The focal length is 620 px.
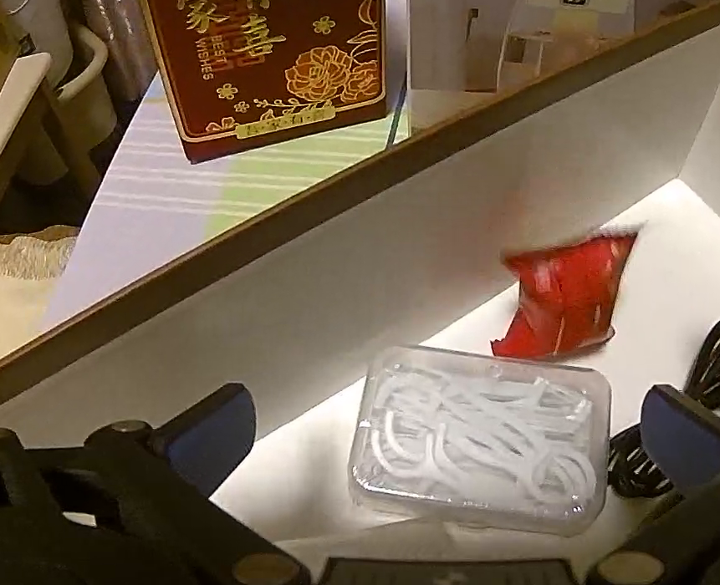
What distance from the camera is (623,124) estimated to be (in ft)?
0.66

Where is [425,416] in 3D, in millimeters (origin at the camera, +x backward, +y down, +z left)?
(-208, 42, -21)

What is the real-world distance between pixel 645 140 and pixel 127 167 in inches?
9.93

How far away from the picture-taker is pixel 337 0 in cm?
24.4

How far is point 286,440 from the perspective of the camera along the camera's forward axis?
9.13 inches

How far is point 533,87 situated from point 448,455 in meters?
0.12

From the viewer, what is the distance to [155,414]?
0.576 ft

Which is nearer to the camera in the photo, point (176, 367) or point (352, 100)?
point (176, 367)

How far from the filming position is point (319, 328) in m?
0.19

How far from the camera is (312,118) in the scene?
298mm

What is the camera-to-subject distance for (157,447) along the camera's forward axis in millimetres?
103

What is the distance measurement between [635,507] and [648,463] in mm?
19

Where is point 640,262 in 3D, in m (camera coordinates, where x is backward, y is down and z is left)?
(-0.256, -0.012, -0.123)

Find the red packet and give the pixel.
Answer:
(566, 303)

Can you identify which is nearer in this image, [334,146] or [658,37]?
[658,37]

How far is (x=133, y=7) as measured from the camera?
1.19 metres

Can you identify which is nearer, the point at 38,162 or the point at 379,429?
the point at 379,429

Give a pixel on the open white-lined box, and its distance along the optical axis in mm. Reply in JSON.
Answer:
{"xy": [315, 245], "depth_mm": 157}

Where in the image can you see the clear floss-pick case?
(482, 441)

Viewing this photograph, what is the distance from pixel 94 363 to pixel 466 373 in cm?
12.7
